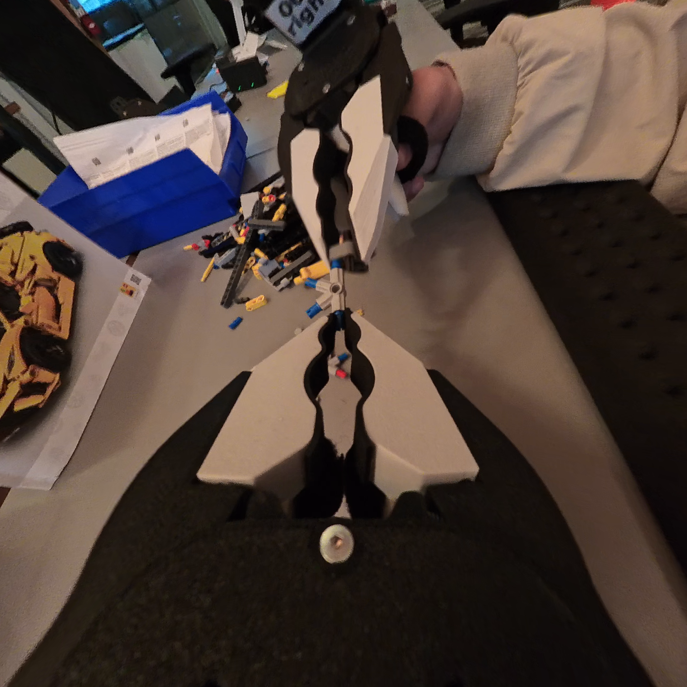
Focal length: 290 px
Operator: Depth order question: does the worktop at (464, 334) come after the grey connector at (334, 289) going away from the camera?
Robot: yes
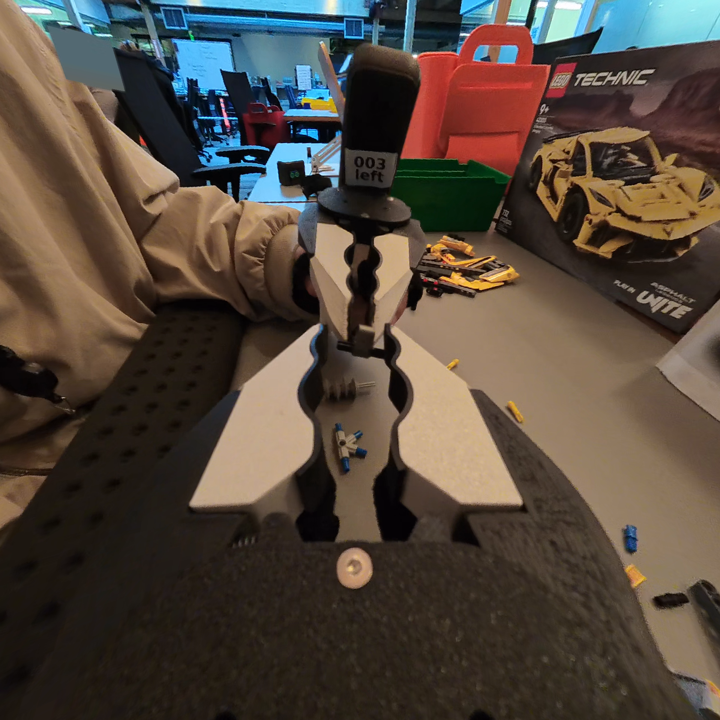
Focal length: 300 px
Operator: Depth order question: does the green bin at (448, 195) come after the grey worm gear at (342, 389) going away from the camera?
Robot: yes
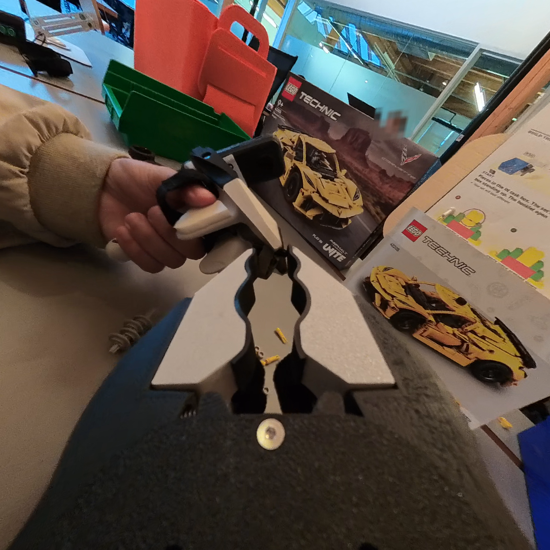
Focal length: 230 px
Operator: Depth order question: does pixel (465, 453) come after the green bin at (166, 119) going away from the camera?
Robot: no
